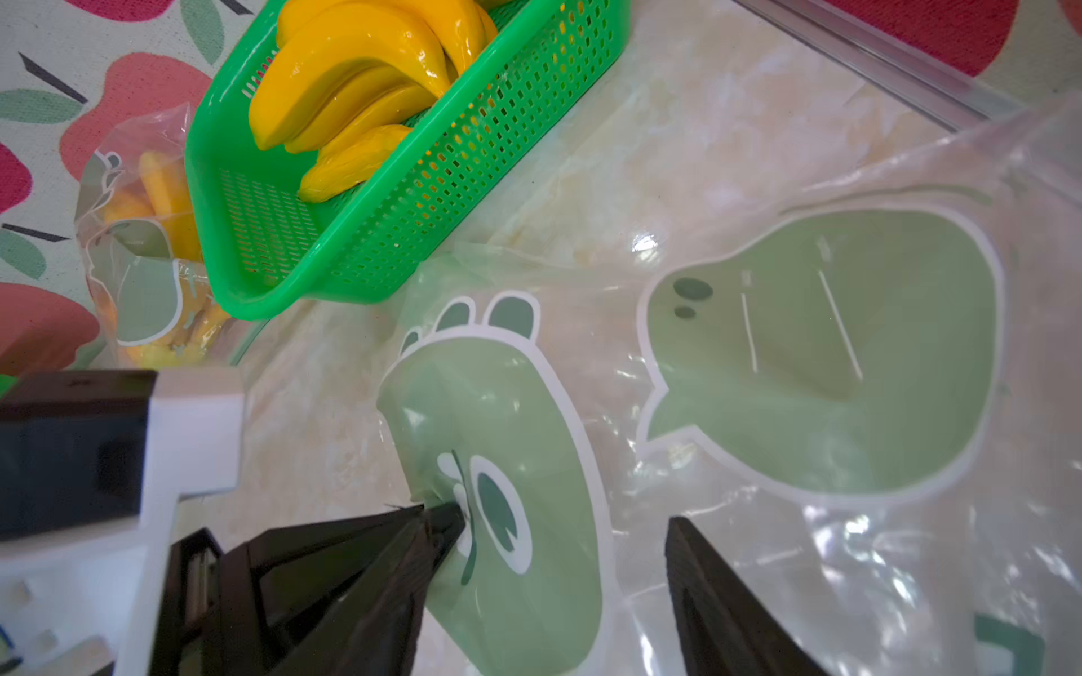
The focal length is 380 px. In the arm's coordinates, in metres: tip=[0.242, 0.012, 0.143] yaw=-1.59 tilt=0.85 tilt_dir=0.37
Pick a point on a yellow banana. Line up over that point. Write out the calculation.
Yellow banana: pixel (358, 34)
Spot straight below the gripper: (638, 496)
Offset right in the image ~ -0.158 m
Offset up in the image ~ 0.285 m
Image right, in the arm's axes = (cos(yaw), sin(yaw)) = (cos(-1.59), sin(-1.59)) = (-0.019, -1.000)
Image up, in the arm's axes = (-sin(yaw), cos(yaw)) = (1.000, -0.019)
Move = offset right * image right + offset up * image up = -0.158 * (-0.019, -1.000) + 0.285 * (1.000, -0.019) = (0.288, 0.153) m
Target = tip + move = (0.242, 0.012) + (0.288, 0.153) = (0.530, 0.165) m
Length of the move = sqrt(0.288**2 + 0.153**2) = 0.326 m
Lined up to begin with (within 0.02 m)? 0.326 >= 0.02, so no
